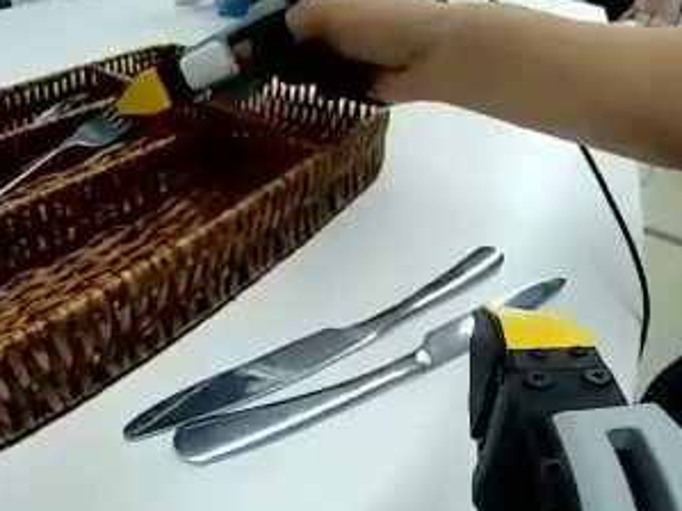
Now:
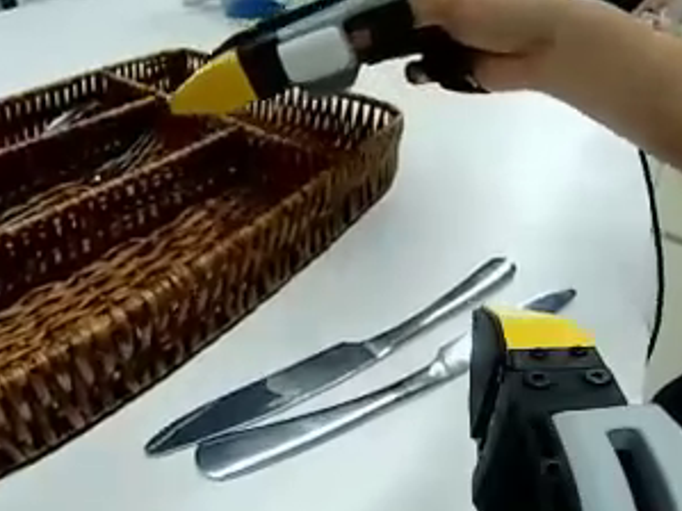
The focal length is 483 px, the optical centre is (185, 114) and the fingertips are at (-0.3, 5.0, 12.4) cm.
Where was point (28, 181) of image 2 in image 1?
[15, 170]
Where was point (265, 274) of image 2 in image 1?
[248, 260]
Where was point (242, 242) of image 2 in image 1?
[224, 226]
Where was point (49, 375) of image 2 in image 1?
[26, 352]
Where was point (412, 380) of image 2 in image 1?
[397, 366]
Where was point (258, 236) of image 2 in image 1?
[241, 220]
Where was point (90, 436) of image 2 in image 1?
[69, 419]
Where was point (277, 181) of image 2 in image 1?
[262, 170]
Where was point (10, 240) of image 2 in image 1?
out of view
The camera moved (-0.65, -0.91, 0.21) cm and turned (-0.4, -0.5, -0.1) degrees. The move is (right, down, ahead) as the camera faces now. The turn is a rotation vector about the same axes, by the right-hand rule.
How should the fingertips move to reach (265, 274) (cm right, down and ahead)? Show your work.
Match in image 1: (248, 260)
Lens distortion: too large to triangulate
Estimated depth ≈ 22.8 cm
Right of the camera ≈ 4.0 cm
Down from the camera ≈ 8.0 cm
Offset = (right, down, depth) − fingertips = (4.0, 8.0, 22.8) − (-0.3, 5.0, 12.4) = (4.3, 3.0, 10.4) cm
Between the fingers? no
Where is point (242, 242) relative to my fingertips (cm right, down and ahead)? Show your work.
Match in image 1: (224, 226)
Lens distortion: too large to triangulate
Estimated depth ≈ 20.8 cm
Right of the camera ≈ 2.5 cm
Down from the camera ≈ 5.7 cm
Offset = (right, down, depth) − fingertips = (2.5, 5.7, 20.8) − (-0.3, 5.0, 12.4) = (2.8, 0.7, 8.4) cm
Between the fingers? no
